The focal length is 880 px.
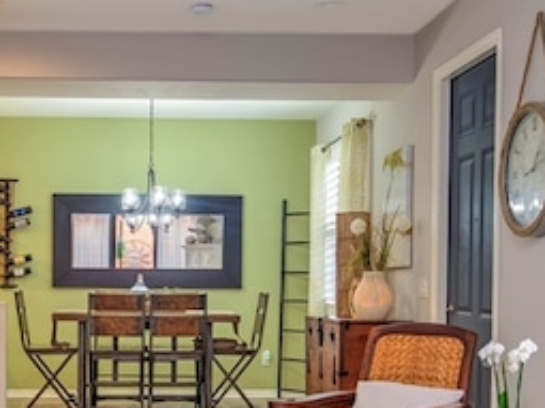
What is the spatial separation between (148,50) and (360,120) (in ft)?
6.65

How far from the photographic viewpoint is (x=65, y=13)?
5.14 metres

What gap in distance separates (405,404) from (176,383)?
4074 mm

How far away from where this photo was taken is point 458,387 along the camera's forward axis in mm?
4005

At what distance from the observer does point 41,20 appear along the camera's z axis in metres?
5.28

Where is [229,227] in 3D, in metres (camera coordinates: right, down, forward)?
(-0.43, 0.24, 8.66)

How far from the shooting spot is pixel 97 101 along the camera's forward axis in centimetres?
765

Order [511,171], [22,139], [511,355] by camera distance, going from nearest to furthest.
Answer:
[511,355]
[511,171]
[22,139]

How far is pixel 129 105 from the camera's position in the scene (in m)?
7.95

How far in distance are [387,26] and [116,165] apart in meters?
3.69

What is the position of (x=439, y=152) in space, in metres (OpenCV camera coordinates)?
(0.97, -0.30, 5.35)

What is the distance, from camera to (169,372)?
27.6 ft

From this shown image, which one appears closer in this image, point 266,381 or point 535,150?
point 535,150

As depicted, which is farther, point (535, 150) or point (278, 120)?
point (278, 120)

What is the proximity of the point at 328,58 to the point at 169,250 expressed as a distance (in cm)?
339

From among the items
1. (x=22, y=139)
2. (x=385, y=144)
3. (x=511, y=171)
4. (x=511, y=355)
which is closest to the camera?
(x=511, y=355)

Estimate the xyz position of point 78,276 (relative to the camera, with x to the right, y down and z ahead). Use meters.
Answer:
(-1.90, 0.71, 8.38)

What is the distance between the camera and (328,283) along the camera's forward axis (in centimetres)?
783

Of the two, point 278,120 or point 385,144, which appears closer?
point 385,144

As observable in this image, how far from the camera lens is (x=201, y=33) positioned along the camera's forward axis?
18.5 feet

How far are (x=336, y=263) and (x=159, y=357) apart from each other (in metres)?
1.65

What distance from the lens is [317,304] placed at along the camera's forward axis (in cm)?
815

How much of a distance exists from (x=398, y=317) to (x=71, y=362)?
3771mm
